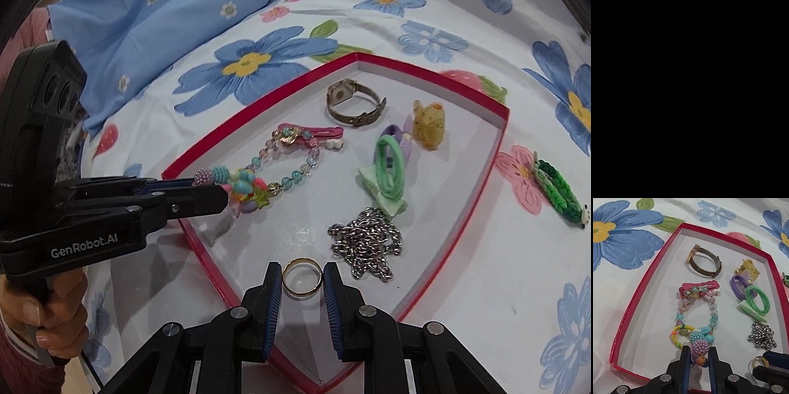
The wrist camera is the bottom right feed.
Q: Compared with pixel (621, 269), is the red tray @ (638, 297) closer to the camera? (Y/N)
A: Y
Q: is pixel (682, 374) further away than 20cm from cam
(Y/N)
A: N
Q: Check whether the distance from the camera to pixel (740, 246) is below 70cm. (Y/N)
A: Y
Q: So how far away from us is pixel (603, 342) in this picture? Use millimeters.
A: 119
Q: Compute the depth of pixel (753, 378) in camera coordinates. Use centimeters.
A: 13.2
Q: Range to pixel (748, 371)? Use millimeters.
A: 138
